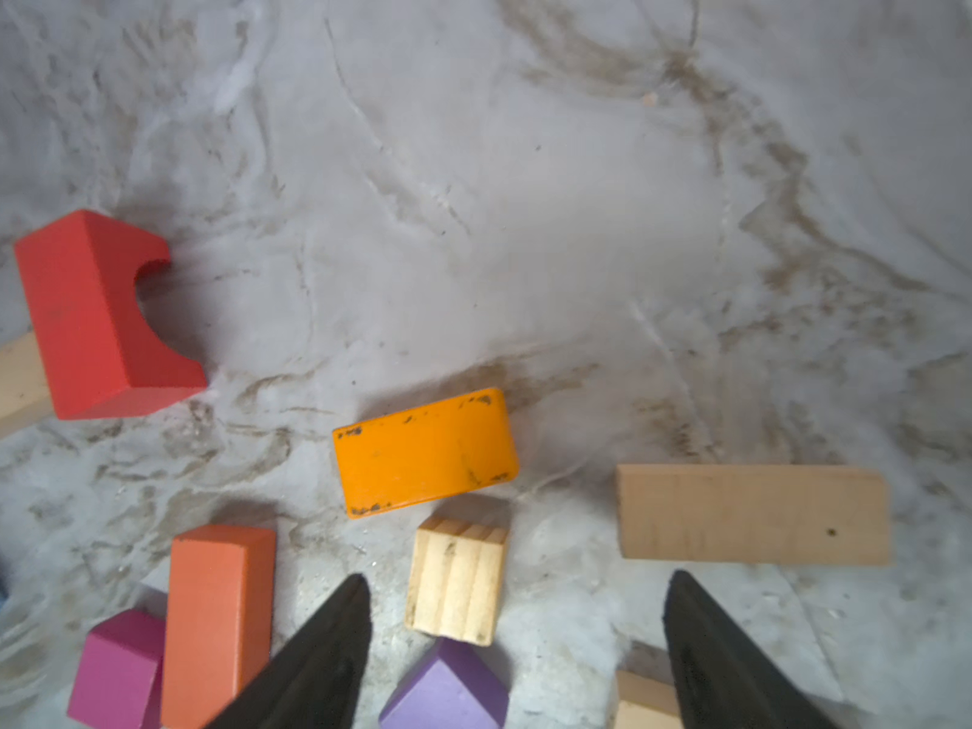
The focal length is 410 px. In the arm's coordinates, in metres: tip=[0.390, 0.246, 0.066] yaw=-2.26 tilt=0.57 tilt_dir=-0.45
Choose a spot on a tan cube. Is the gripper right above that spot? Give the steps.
Tan cube: at (455, 581)
Spot straight below the gripper: (535, 529)
Gap right in the picture ≈ -0.024 m
Gap up in the picture ≈ -0.012 m
Picture right, in the arm's axes = (cos(yaw), sin(yaw)) = (cos(-2.26), sin(-2.26)) = (-0.636, -0.772)
Picture up, in the arm's axes = (-sin(yaw), cos(yaw)) = (0.772, -0.636)
Move = gap right × picture right + gap up × picture up = -0.024 × (-0.636, -0.772) + (-0.012) × (0.772, -0.636) = (0.006, 0.026) m
Target = tip + move = (0.390, 0.246) + (0.006, 0.026) = (0.396, 0.272) m
Length of the move = √(0.006² + 0.026²) = 0.027 m
Lined up (within 0.02 m)? 0.027 ≥ 0.02, so no
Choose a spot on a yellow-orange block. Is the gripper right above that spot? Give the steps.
Yellow-orange block: at (425, 451)
Spot straight below the gripper: (535, 529)
Gap right in the picture ≈ -0.034 m
Gap up in the picture ≈ 0.026 m
Picture right, in the arm's axes = (cos(yaw), sin(yaw)) = (cos(-2.26), sin(-2.26)) = (-0.636, -0.772)
Picture up, in the arm's axes = (-sin(yaw), cos(yaw)) = (0.772, -0.636)
Move = gap right × picture right + gap up × picture up = -0.034 × (-0.636, -0.772) + 0.026 × (0.772, -0.636) = (0.042, 0.010) m
Target = tip + move = (0.390, 0.246) + (0.042, 0.010) = (0.432, 0.256) m
Length of the move = √(0.042² + 0.010²) = 0.043 m
Lined up (within 0.02 m)? 0.043 ≥ 0.02, so no
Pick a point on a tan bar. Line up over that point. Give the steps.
Tan bar: at (753, 512)
Spot straight below the gripper: (535, 529)
Gap right in the picture ≈ 0.066 m
Gap up in the picture ≈ 0.010 m
Picture right, in the arm's axes = (cos(yaw), sin(yaw)) = (cos(-2.26), sin(-2.26)) = (-0.636, -0.772)
Picture up, in the arm's axes = (-sin(yaw), cos(yaw)) = (0.772, -0.636)
Move = gap right × picture right + gap up × picture up = 0.066 × (-0.636, -0.772) + 0.010 × (0.772, -0.636) = (-0.034, -0.057) m
Target = tip + move = (0.390, 0.246) + (-0.034, -0.057) = (0.356, 0.189) m
Length of the move = √((-0.034)² + (-0.057)²) = 0.066 m
Lined up before moving (within 0.02 m)? 0.066 ≥ 0.02, so no
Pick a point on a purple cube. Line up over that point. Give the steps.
Purple cube: at (446, 688)
Spot straight below the gripper: (535, 529)
Gap right in the picture ≈ -0.027 m
Gap up in the picture ≈ -0.043 m
Picture right, in the arm's axes = (cos(yaw), sin(yaw)) = (cos(-2.26), sin(-2.26)) = (-0.636, -0.772)
Picture up, in the arm's axes = (-sin(yaw), cos(yaw)) = (0.772, -0.636)
Move = gap right × picture right + gap up × picture up = -0.027 × (-0.636, -0.772) + (-0.043) × (0.772, -0.636) = (-0.016, 0.048) m
Target = tip + move = (0.390, 0.246) + (-0.016, 0.048) = (0.374, 0.294) m
Length of the move = √((-0.016)² + 0.048²) = 0.051 m
Lined up before moving (within 0.02 m)? 0.051 ≥ 0.02, so no
